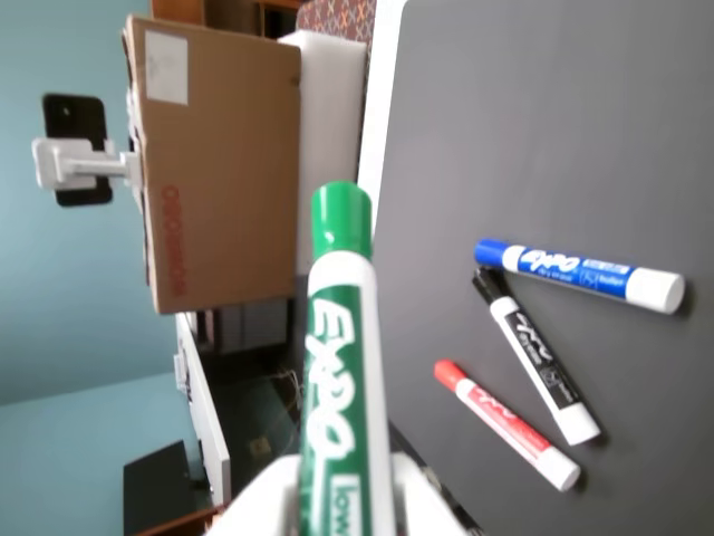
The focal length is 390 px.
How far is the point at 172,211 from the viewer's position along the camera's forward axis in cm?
60.4

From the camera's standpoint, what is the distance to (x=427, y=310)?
36.0 centimetres

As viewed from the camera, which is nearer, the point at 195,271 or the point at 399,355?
the point at 399,355

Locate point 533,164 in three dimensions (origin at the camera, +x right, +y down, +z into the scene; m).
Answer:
(0.116, -0.070, 0.252)

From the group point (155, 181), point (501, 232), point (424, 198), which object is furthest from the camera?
point (155, 181)

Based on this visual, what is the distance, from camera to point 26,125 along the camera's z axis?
2041mm

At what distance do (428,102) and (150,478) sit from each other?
8.081ft

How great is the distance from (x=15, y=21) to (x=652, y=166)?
2755 millimetres

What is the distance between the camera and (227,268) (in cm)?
67.6

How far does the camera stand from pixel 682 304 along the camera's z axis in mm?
188

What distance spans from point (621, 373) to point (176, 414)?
295.4 centimetres

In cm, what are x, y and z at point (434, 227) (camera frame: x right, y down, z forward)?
(7.0, -4.1, 34.2)

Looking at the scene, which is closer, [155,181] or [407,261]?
[407,261]

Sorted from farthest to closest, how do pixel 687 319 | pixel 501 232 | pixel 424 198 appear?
pixel 424 198
pixel 501 232
pixel 687 319

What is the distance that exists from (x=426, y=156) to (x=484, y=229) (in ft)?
0.305

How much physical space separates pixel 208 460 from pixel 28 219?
170.2 cm

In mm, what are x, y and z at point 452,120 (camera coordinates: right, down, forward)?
(78, -123, 313)

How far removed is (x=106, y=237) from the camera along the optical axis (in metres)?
2.444

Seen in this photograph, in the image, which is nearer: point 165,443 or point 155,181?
point 155,181

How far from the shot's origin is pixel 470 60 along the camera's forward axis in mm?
290

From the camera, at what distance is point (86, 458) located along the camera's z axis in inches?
90.14

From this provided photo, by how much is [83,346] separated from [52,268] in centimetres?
58.0

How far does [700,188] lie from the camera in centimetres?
17.7
